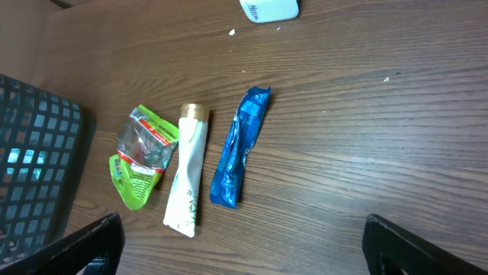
Input: If this photo were printed and then turned round through a half circle, which side would the green packet @ (148, 136) be on, left or right?
Output: Right
Input: If y counts upward from the bottom of the image, does min(y of the white tube, y of the green packet @ (148, 136)) equal the y of the white tube?
Output: Yes
